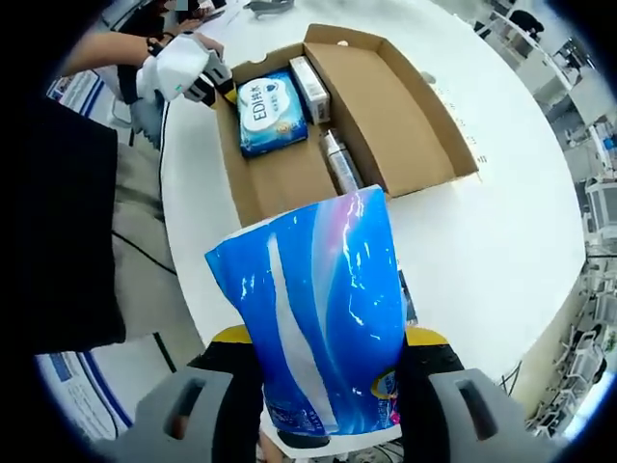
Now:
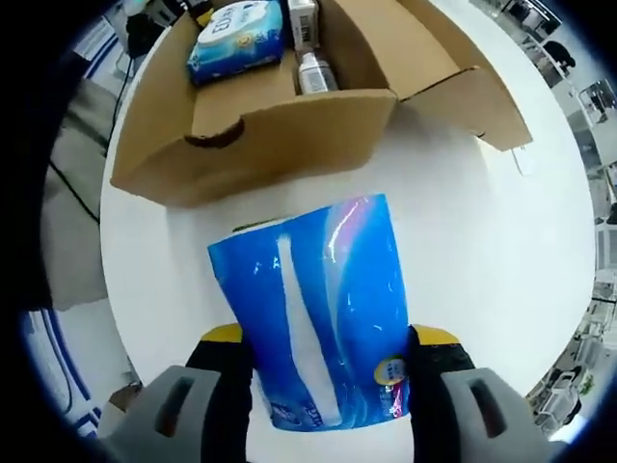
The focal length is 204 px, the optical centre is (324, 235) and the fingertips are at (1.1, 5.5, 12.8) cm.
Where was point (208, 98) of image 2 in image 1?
[259, 168]
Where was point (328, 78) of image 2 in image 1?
[348, 160]
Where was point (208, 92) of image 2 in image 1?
[257, 161]
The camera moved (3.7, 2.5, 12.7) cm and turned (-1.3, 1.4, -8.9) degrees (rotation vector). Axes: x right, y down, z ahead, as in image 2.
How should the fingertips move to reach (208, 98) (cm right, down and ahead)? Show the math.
Same point in image 1: (259, 168)
Lens distortion: too large to triangulate
Depth by eye ≈ 15.2 cm
Right of the camera ≈ -12.2 cm
Down from the camera ≈ -14.4 cm
From the fingertips = (right, down, depth) − fingertips = (-12.2, -14.4, 15.2) − (1.1, 5.5, 12.8) = (-13.3, -19.9, 2.4) cm
If I closed now, would that point be between the fingertips? no
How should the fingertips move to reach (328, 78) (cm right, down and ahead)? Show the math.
Same point in image 1: (348, 160)
Lens distortion: too large to triangulate
Depth by eye ≈ 12.5 cm
Right of the camera ≈ 0.3 cm
Down from the camera ≈ -12.4 cm
From the fingertips = (right, down, depth) − fingertips = (0.3, -12.4, 12.5) − (1.1, 5.5, 12.8) = (-0.8, -17.9, -0.3) cm
If I closed now, would that point be between the fingertips? no
